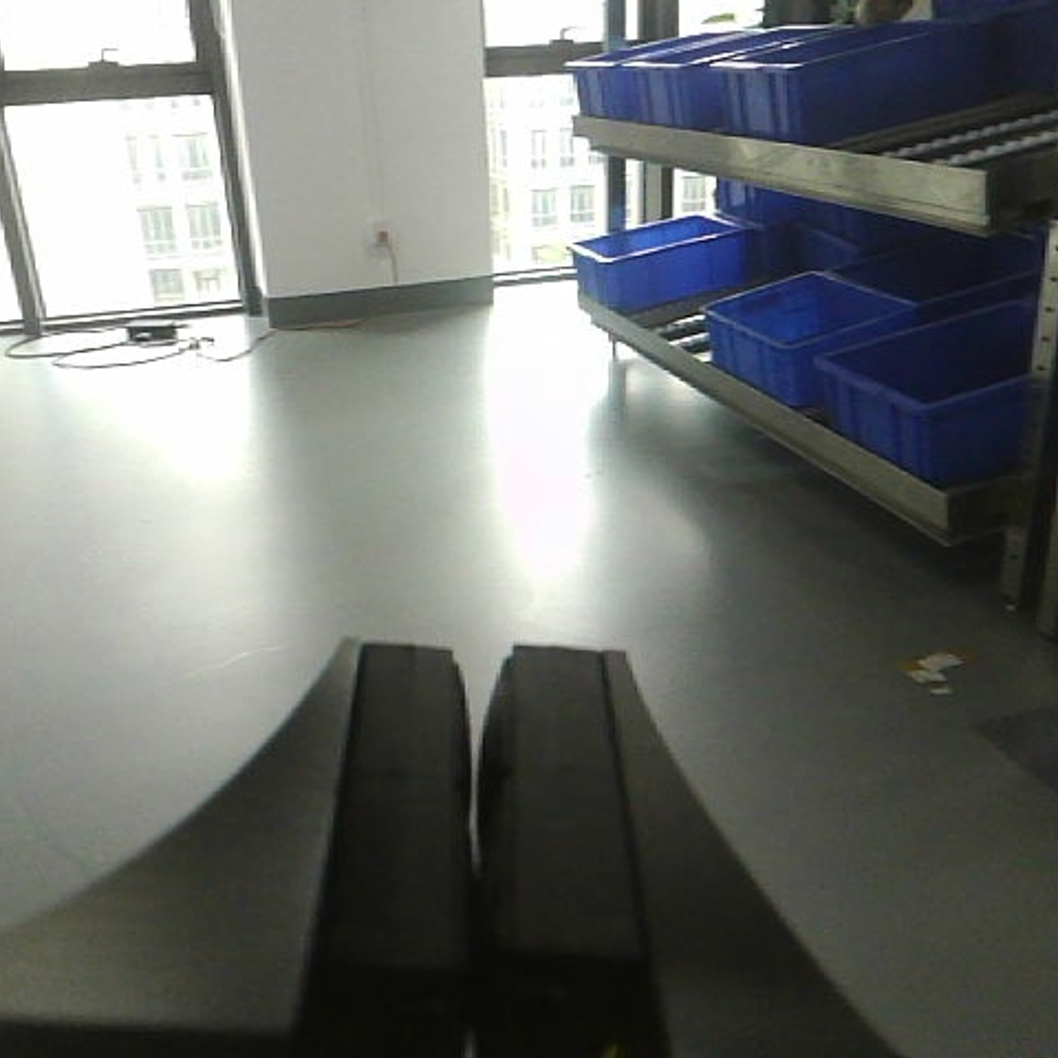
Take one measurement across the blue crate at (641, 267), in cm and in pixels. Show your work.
Real size ≈ 44.7 cm
Opposite edges: (581, 282), (752, 240)
Apparent size = √((752 − 581)² + (282 − 240)²) = 176 px
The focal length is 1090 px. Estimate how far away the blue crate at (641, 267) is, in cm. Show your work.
Depth = focal length × real size / apparent size = 1090 × 44.7 / 176 = 276.8 cm
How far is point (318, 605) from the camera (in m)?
2.043
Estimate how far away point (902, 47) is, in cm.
199.3
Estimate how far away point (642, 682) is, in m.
1.771
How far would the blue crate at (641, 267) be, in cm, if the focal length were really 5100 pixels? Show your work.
Depth = focal length × real size / apparent size = 5100 × 44.7 / 176 = 1295.3 cm
